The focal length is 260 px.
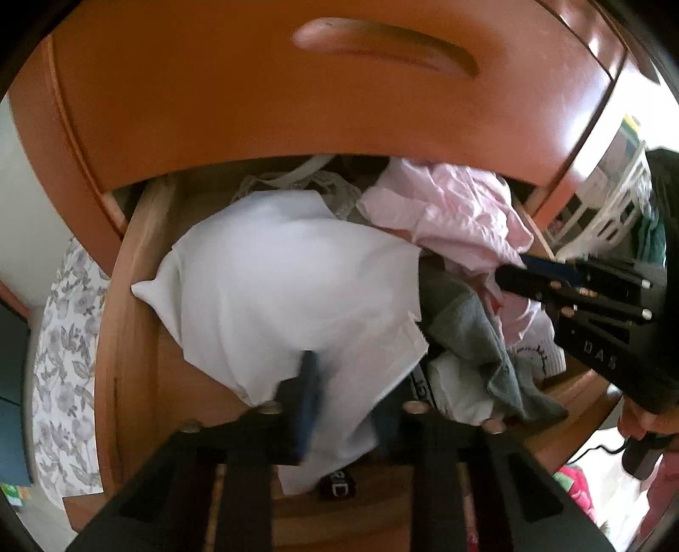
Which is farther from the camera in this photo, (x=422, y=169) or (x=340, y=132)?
(x=422, y=169)

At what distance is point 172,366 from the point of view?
0.498 ft

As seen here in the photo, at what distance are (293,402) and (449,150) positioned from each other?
0.557 feet

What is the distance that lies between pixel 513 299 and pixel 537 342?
0.047 m

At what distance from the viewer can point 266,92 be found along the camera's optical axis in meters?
0.098

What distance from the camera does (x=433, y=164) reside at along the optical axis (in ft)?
0.516

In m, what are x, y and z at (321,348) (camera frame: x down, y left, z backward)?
(0.027, 0.008, -0.121)

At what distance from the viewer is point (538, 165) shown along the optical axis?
0.511 ft

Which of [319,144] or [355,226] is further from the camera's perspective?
[355,226]

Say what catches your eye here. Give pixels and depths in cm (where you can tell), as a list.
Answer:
- floral fabric [63,339]
- drawer [127,297]: 12.8 cm
- white garment [288,289]: 13.2 cm

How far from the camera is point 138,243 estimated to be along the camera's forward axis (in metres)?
0.145

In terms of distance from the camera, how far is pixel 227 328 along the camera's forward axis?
0.417ft

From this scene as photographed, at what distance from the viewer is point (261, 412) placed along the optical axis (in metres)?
0.078

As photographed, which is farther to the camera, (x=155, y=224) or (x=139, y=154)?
(x=155, y=224)

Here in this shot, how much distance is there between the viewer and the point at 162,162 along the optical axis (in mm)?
113

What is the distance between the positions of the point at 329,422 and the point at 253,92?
154mm

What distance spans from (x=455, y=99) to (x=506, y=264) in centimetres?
10.7

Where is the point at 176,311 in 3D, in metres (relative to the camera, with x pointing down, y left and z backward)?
(0.014, 0.106, -0.146)
